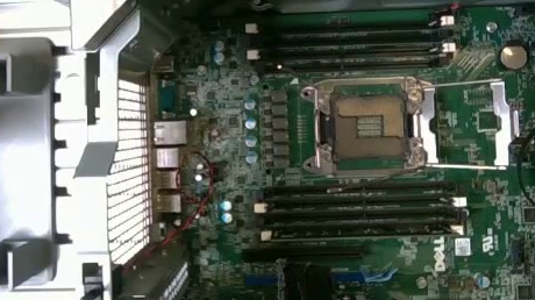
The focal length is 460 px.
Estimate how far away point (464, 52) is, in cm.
35.7
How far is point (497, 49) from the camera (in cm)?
35.7
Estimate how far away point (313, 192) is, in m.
0.35
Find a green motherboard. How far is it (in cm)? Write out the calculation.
Position in the image: (252, 122)
Endpoints: (185, 195), (517, 187)
Span in pixels = √((517 − 185)² + (195 − 187)²) = 332 px
Physical span ≈ 25.8 cm
Depth = focal length × physical span ÷ span in pixels = 460 × 25.8 ÷ 332 = 35.7 cm
